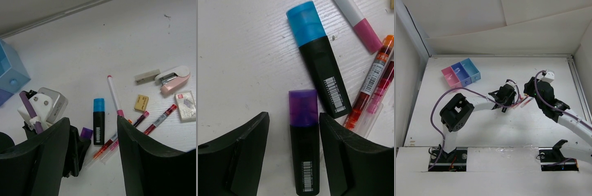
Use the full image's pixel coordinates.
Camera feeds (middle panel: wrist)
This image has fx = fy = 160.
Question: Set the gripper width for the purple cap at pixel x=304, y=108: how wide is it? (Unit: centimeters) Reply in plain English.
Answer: The span of the purple cap at pixel x=304, y=108 from edge to edge is 2.5cm.

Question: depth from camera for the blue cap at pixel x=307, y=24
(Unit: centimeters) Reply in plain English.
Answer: Measured from the camera, the blue cap at pixel x=307, y=24 is 13.8cm away.

